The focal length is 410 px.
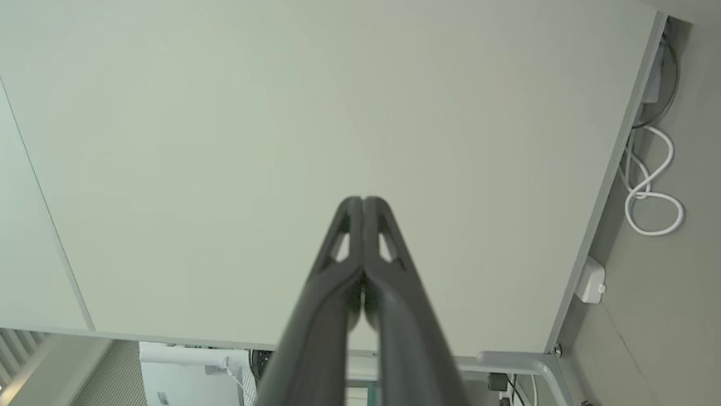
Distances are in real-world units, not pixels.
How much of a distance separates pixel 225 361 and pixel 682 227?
1.276m

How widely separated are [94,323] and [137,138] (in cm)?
57.8

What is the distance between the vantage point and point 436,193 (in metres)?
0.811

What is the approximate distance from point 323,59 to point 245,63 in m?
0.137

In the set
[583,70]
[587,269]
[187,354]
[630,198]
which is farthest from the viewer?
[187,354]

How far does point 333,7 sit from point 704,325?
77.4 cm

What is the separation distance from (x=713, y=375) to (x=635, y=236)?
28.2cm

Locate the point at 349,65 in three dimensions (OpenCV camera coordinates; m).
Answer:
(-0.020, -0.236, 0.687)

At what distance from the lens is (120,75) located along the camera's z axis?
714mm

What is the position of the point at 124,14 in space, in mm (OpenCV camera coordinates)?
(-393, -313, 658)

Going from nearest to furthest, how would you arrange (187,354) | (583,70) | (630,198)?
(583,70), (630,198), (187,354)

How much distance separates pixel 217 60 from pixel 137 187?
13.10 inches

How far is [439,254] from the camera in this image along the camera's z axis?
2.916 ft

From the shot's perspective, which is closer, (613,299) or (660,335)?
(660,335)

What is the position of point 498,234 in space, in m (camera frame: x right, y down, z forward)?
(0.288, 0.066, 0.854)

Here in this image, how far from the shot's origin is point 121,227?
0.888 metres

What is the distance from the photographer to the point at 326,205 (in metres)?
0.836

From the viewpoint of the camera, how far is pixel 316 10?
645 millimetres

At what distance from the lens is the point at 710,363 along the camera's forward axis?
1.981 ft

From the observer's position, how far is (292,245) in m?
0.891

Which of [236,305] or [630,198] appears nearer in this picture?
[630,198]

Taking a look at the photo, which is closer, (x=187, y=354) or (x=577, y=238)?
(x=577, y=238)

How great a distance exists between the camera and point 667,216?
70.4cm
